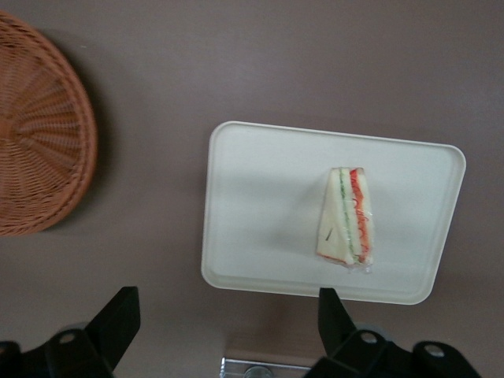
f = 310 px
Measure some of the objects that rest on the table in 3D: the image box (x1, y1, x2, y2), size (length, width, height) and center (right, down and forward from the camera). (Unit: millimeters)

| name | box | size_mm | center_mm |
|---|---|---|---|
| clear plastic object | [317, 167, 374, 273] | [126, 55, 103] | [131, 40, 419] |

